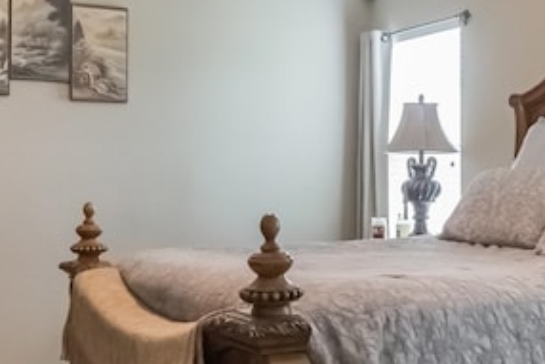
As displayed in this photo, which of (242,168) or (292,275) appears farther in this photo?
(242,168)

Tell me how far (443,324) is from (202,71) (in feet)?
11.2

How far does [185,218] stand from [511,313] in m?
3.18

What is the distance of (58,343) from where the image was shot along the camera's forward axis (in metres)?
4.80

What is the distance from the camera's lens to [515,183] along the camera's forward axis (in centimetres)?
355

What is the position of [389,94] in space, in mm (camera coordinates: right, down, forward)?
(788, -588, 5483)

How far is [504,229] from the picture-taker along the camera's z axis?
3427 millimetres

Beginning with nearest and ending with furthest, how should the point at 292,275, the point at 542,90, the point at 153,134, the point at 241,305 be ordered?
the point at 241,305 → the point at 292,275 → the point at 542,90 → the point at 153,134

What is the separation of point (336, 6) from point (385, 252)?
271 cm

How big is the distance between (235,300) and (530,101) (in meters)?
2.69

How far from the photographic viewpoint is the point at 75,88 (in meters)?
4.80

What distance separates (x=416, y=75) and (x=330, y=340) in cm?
367

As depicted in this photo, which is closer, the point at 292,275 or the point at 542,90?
the point at 292,275

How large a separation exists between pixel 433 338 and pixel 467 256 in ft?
3.91

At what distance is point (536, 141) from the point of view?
3890 millimetres

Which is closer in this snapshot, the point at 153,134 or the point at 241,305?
the point at 241,305

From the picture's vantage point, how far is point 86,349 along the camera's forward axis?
277 centimetres

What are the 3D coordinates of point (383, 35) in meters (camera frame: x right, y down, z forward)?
(0.75, -0.98, 5.47)

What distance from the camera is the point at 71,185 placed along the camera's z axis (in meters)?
4.81

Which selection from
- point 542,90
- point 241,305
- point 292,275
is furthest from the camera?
point 542,90

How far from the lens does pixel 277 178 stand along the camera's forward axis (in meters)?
5.38

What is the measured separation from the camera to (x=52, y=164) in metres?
4.76

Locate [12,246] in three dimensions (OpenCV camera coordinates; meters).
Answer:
(-1.42, 0.35, 4.66)
